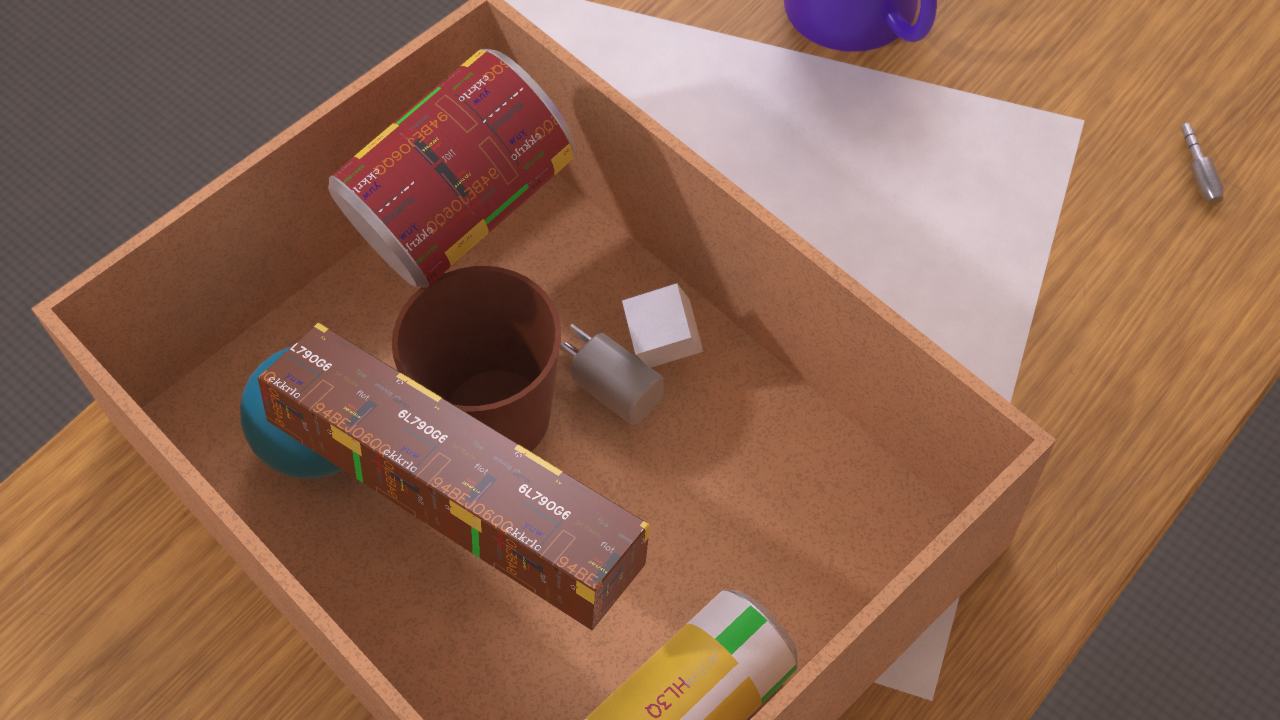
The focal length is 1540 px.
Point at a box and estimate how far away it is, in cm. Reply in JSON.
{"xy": [456, 474], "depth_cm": 71.7}
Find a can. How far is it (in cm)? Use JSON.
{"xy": [453, 166], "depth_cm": 75.9}
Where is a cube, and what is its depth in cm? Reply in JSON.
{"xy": [662, 325], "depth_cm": 81.8}
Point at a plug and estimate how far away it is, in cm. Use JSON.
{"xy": [1203, 169], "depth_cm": 91.5}
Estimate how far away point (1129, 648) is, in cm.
174.7
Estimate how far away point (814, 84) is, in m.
0.97
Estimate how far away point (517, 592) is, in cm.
80.5
